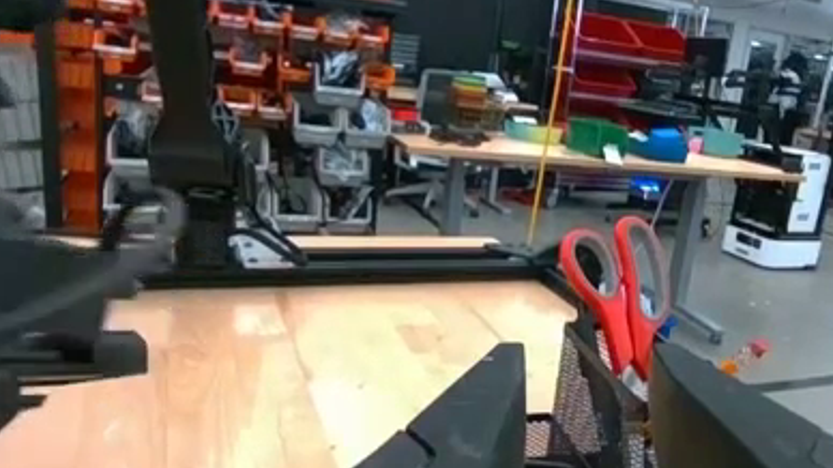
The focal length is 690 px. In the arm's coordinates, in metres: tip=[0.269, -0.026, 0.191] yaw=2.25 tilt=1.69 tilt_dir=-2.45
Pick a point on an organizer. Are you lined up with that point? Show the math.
Organizer: pixel (595, 464)
Where the gripper would land if lowered straight down: below the image
Offset right in the image ≈ 0.051 m
Offset up in the image ≈ 0.251 m
Image right, in the arm's axes = (cos(yaw), sin(yaw)) = (cos(2.25), sin(2.25)) = (-0.628, 0.778)
Image up, in the arm's axes = (-sin(yaw), cos(yaw)) = (-0.778, -0.628)
Move = offset right · image right + offset up · image up = 0.051 · (-0.628, 0.778) + 0.251 · (-0.778, -0.628) = (-0.227, -0.118) m
New position = tip + move = (0.269, -0.026) + (-0.227, -0.118) = (0.042, -0.144) m
Distance to move = √((-0.227)² + (-0.118)²) = 0.256 m
Lined up (within 0.02 m)? 0.256 ≥ 0.02, so no
